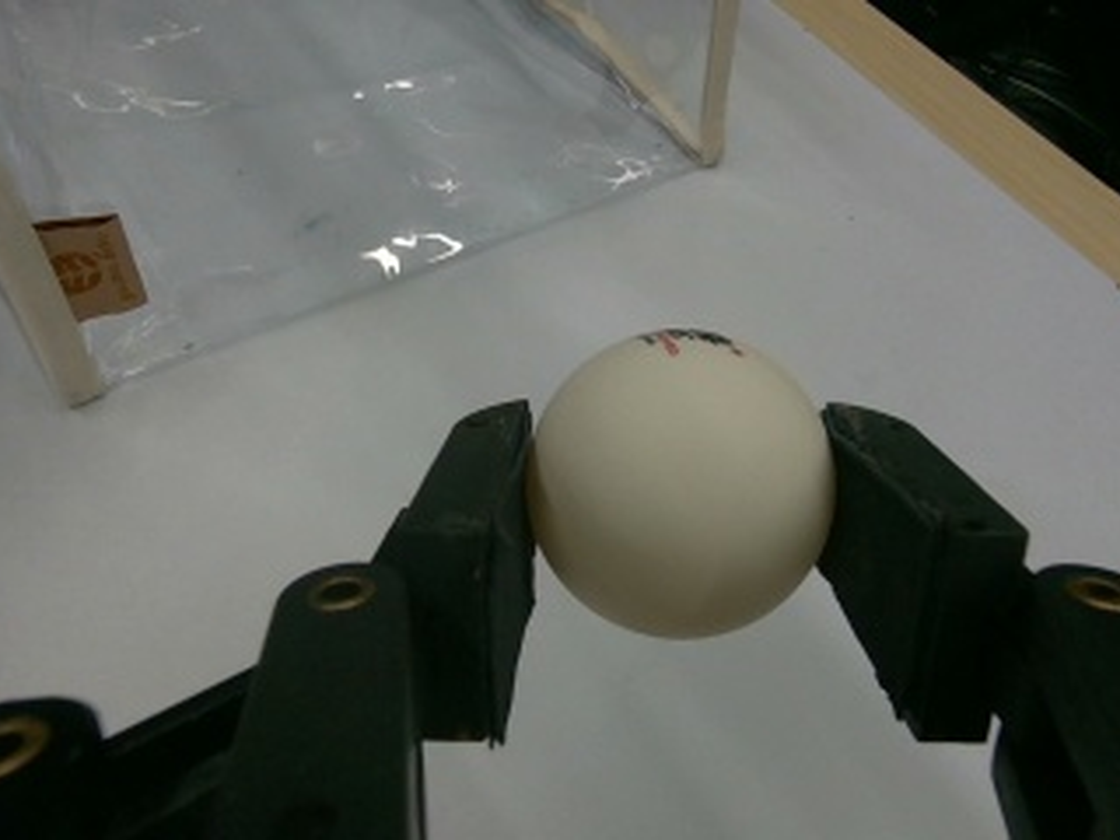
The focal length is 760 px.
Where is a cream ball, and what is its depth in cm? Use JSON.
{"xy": [684, 481], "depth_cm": 7.2}
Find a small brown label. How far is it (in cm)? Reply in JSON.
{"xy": [89, 264], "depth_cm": 18.9}
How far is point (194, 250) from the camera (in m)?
0.251
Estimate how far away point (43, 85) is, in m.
0.282
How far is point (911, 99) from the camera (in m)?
0.406
